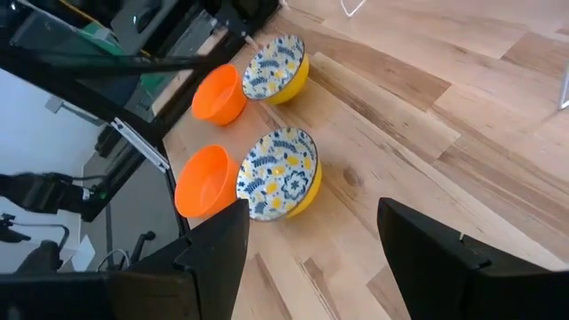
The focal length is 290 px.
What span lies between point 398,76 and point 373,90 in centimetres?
3.4

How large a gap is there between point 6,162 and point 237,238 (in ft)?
12.357

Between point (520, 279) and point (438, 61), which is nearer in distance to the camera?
point (520, 279)

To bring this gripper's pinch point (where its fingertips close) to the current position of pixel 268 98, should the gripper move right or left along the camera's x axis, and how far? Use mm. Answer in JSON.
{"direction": "left", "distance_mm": 45}

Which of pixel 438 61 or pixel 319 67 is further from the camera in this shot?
pixel 319 67

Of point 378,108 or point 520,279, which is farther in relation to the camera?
point 378,108

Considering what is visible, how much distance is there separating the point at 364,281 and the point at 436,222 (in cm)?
23.2

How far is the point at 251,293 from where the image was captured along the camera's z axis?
358 mm

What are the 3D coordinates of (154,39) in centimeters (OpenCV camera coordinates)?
(-45.2, -39.7, 94.5)

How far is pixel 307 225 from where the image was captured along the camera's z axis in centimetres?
35.4

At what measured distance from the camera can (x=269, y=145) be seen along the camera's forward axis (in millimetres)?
386

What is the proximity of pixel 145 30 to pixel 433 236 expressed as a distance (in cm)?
111.8

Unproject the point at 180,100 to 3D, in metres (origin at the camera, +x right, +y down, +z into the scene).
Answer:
(-0.261, -0.139, 0.680)

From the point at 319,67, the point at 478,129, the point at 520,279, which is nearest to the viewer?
the point at 520,279

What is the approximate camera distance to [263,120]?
490 millimetres

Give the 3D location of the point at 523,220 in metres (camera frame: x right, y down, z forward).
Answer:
(0.191, 0.050, 0.235)

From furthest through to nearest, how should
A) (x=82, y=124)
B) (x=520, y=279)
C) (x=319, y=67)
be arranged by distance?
1. (x=82, y=124)
2. (x=319, y=67)
3. (x=520, y=279)

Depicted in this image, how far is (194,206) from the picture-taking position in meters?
0.468

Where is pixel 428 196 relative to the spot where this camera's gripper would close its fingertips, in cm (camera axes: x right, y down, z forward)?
(12.6, 1.8, 17.7)

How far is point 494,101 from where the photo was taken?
0.288 m

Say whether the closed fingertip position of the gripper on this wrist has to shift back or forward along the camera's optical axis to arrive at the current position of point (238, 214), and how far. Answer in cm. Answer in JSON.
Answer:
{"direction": "back", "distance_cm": 2.1}

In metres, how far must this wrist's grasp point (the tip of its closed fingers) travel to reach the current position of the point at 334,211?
0.238

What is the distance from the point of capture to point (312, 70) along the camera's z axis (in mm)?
472

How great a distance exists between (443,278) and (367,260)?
0.793ft

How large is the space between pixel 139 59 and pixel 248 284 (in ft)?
1.659

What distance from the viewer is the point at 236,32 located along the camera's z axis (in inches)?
25.41

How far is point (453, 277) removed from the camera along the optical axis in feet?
0.211
